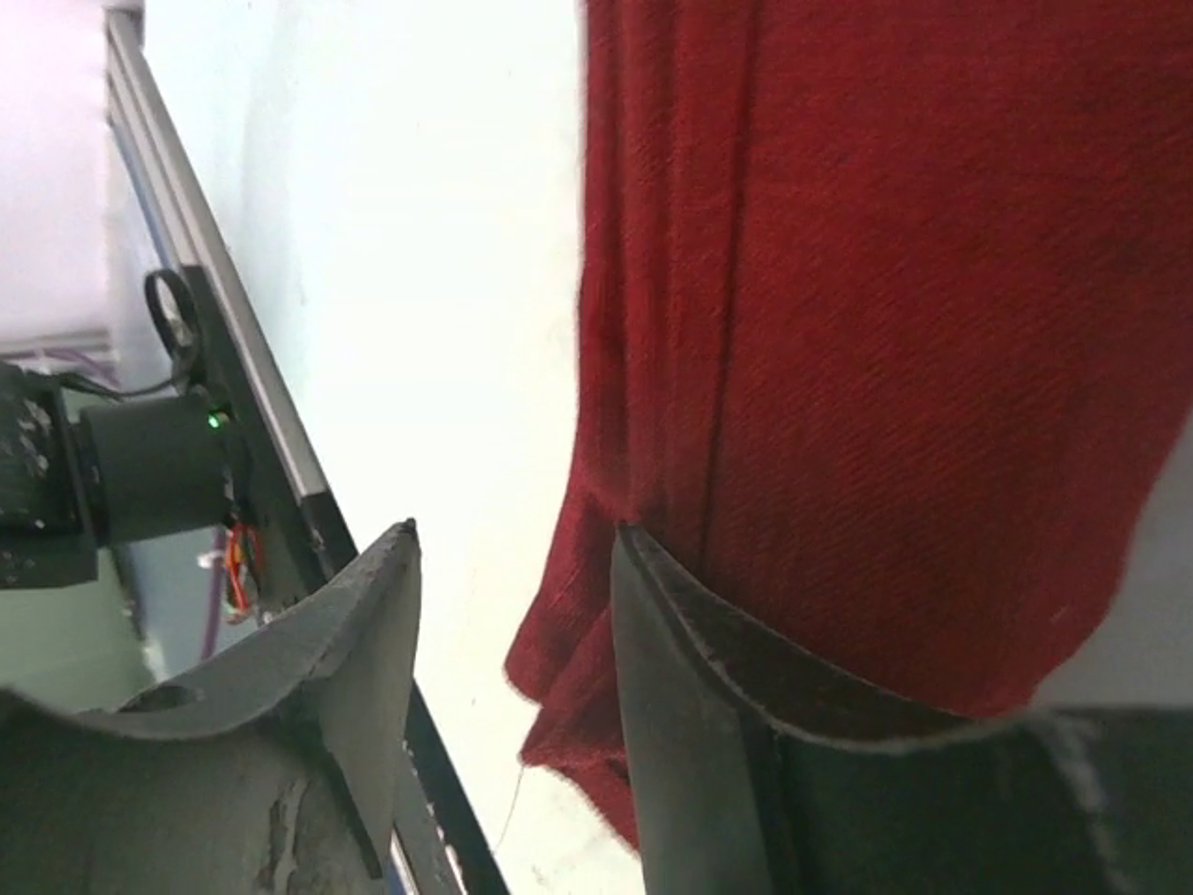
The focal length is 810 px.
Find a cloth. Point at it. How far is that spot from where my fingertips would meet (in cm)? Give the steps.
Where the fingertips would meet: pixel (514, 539), depth ≈ 14.9 cm
Cloth: pixel (936, 200), depth ≈ 9.4 cm
Ahead = object depth − fingertip depth = 9.4 − 14.9 = -5.5 cm
Right of the fingertips ≈ 5.0 cm
Down from the fingertips ≈ -4.6 cm
Distance = √(ahead² + right² + down²) = √((-5.5)² + 5.0² + (-4.6)²) = 8.7 cm
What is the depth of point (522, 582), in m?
0.204
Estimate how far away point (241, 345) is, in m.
0.363
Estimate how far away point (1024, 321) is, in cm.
8.9
